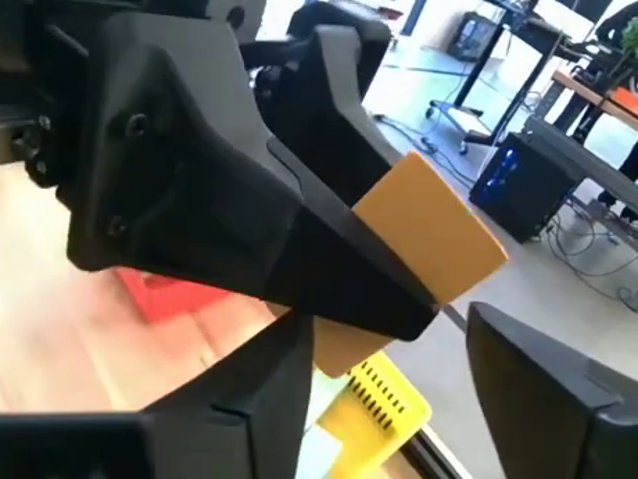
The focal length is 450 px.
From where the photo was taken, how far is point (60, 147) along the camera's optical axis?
10.9cm

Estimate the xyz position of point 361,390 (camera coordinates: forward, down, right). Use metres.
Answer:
(0.411, 0.140, 0.040)

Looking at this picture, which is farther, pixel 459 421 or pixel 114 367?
pixel 459 421

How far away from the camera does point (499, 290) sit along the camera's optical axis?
7.453ft

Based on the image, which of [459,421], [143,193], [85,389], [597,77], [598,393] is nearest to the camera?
[598,393]

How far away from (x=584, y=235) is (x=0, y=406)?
3.53 metres

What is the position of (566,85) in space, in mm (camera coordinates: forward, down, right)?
(2650, -949, 1525)

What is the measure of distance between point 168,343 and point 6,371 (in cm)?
11.4

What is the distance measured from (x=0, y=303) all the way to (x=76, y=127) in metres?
0.35

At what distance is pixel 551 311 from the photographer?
2.29 metres

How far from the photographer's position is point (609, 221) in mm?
2994

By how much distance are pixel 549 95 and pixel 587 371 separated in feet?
10.97

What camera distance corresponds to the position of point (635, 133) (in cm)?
288.1

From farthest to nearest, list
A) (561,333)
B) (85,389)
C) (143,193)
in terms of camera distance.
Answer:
(561,333) > (85,389) > (143,193)

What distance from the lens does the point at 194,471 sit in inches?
1.76

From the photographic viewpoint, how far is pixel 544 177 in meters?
2.65

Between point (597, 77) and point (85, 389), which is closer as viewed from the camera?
point (85, 389)

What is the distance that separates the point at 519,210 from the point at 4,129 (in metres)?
3.04

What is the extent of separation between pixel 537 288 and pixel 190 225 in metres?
2.63

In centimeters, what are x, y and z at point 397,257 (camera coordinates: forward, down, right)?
(11.0, 0.4, 2.0)

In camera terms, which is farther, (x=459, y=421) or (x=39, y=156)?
(x=459, y=421)

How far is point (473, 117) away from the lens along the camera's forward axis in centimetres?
374.7

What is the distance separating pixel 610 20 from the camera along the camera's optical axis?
2.70 meters
